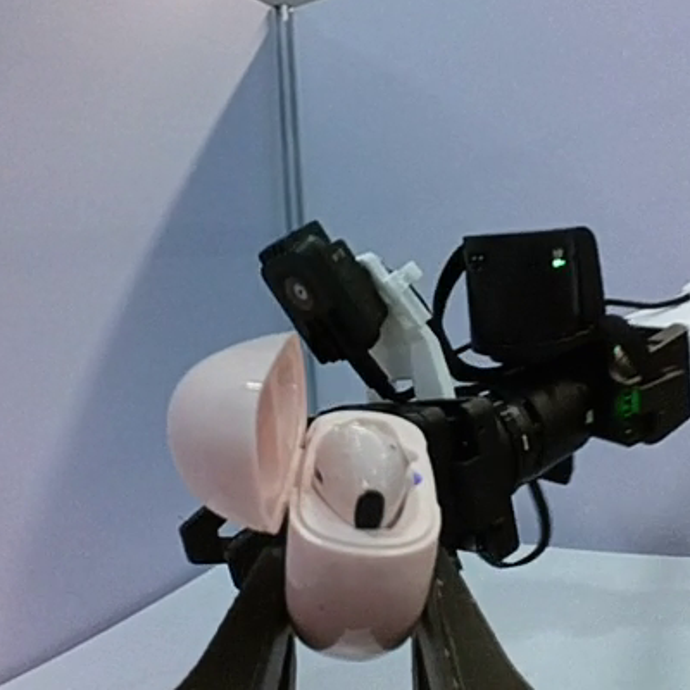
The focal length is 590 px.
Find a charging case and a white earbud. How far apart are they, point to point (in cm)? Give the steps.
Charging case: pixel (242, 444), depth: about 7.4 cm
White earbud: pixel (361, 470), depth: about 7.0 cm
Gap across the image: about 1.6 cm
Depth gap = 7.4 - 7.0 = 0.4 cm
Distance = sqrt(gap across the image^2 + depth gap^2) = sqrt(1.6^2 + 0.4^2) = 1.6 cm
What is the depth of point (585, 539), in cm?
82.1
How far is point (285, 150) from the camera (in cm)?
105.1
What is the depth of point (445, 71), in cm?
89.6
